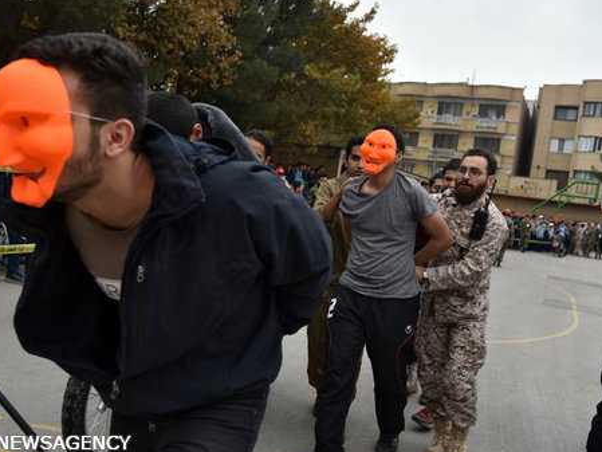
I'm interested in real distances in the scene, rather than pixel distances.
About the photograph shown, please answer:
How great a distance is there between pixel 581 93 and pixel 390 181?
53.7m

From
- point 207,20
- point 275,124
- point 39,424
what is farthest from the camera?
point 275,124

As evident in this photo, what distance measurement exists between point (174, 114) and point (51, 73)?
5.03 feet

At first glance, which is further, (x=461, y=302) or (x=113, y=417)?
(x=461, y=302)

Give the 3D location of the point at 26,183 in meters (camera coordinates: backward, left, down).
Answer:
(-1.41, 0.69, -0.11)

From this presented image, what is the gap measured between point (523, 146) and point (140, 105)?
2473 inches

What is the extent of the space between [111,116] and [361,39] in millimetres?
24346

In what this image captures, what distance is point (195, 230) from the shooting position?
5.20ft

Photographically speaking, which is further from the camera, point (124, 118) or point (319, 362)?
point (319, 362)

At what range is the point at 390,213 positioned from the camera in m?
3.69

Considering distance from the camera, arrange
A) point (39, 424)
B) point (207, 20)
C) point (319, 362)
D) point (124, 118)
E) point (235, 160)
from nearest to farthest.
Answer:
point (124, 118) < point (235, 160) < point (39, 424) < point (319, 362) < point (207, 20)

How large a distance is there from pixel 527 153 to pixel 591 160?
10843 millimetres

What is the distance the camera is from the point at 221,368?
168 cm

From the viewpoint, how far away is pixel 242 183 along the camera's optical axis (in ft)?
5.40

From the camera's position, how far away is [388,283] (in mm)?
3646

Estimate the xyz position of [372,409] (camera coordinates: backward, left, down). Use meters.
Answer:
(-4.78, -0.60, 1.56)

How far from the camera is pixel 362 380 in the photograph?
559 centimetres

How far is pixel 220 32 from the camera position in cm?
1504

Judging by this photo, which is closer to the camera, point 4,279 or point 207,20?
point 4,279

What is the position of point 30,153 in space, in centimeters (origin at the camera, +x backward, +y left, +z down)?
(-132, 64, -17)

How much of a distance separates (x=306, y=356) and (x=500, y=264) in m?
15.4

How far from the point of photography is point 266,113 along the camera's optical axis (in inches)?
745

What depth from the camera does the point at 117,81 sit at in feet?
4.73
